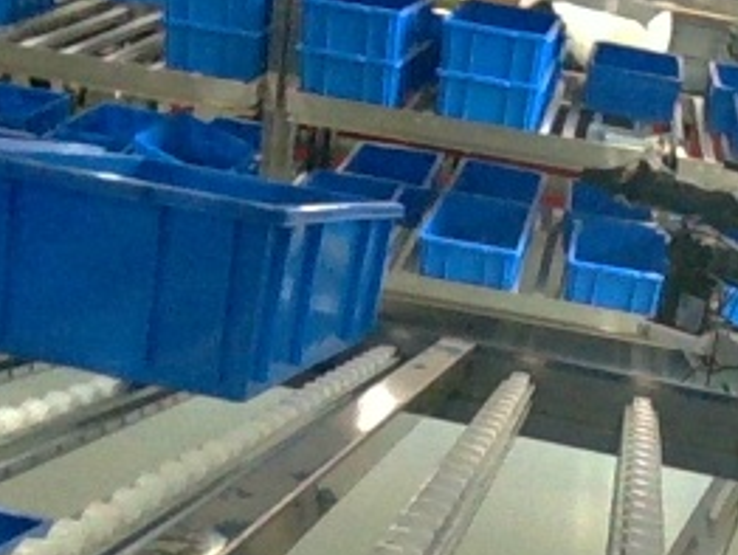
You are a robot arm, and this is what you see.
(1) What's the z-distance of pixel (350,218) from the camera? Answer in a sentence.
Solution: The z-distance from the camera to pixel (350,218) is 1068 mm.
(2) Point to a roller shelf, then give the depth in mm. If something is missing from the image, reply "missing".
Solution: (421,533), 697 mm
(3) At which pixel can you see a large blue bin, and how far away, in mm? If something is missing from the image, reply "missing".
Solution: (139,266), 934 mm
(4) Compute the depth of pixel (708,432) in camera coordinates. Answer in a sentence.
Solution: The distance from the camera to pixel (708,432) is 1176 mm.
